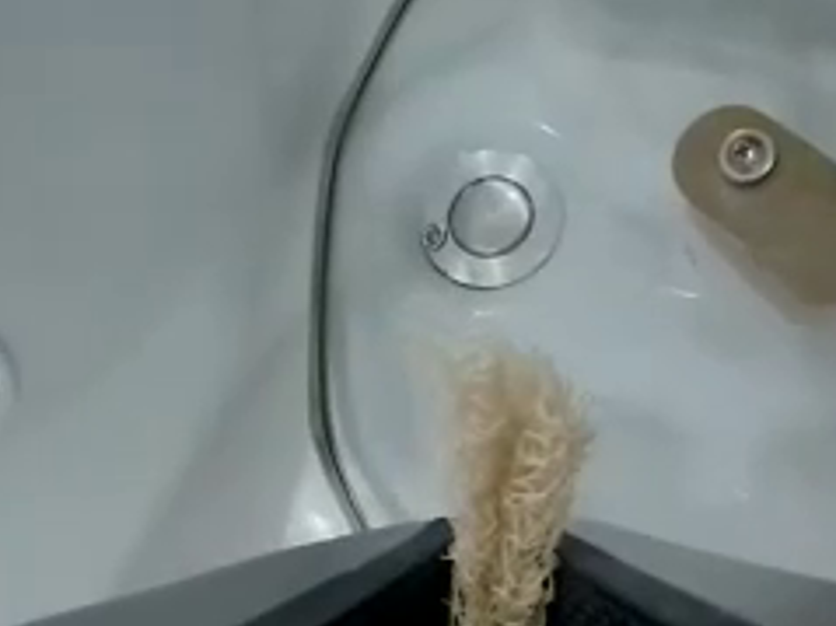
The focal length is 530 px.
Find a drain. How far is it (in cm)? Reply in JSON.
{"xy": [494, 215], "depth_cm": 21.2}
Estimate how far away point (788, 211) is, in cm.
12.3
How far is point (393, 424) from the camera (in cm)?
18.9
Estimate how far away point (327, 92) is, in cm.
21.1
